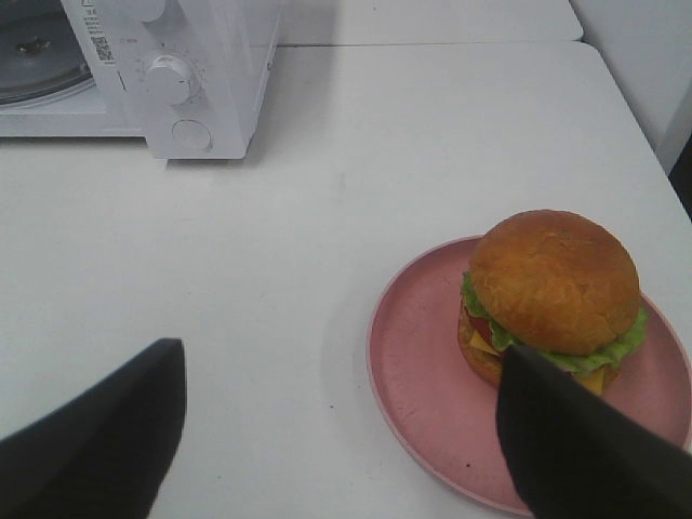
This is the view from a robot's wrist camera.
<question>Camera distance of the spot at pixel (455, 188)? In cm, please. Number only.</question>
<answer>50.3</answer>
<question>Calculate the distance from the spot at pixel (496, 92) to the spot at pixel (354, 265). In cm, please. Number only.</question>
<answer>28.6</answer>
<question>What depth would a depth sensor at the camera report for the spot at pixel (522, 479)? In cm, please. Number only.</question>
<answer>10.5</answer>
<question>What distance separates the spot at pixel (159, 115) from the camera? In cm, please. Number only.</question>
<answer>49.1</answer>
